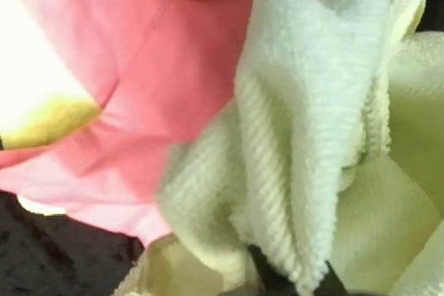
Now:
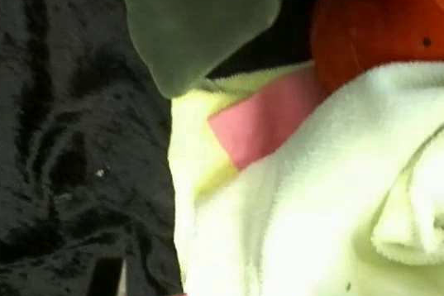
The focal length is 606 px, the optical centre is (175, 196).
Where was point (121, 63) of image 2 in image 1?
out of view
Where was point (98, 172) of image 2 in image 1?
out of view
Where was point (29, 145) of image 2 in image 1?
out of view
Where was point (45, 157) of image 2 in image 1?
out of view
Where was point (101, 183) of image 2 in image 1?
out of view
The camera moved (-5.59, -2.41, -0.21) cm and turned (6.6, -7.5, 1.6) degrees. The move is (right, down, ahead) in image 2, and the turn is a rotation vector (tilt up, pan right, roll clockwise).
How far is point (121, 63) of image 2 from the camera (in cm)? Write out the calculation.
Match in image 1: out of view, so can't triangulate
Depth ~ 33.9 cm
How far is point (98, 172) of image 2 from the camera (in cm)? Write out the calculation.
Match in image 1: out of view, so can't triangulate
Depth ~ 37.2 cm
